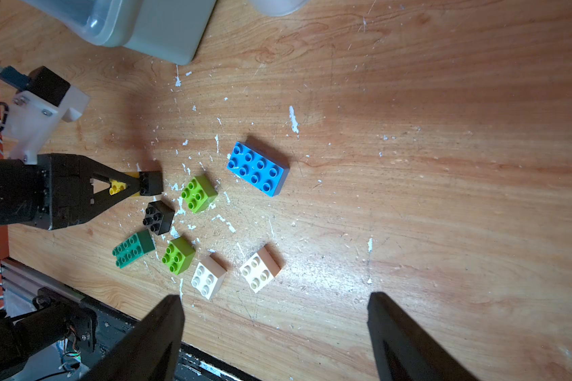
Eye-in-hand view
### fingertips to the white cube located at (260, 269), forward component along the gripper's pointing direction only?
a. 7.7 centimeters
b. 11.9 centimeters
b

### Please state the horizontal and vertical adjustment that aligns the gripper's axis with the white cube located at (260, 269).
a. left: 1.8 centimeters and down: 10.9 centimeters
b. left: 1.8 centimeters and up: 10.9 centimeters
a

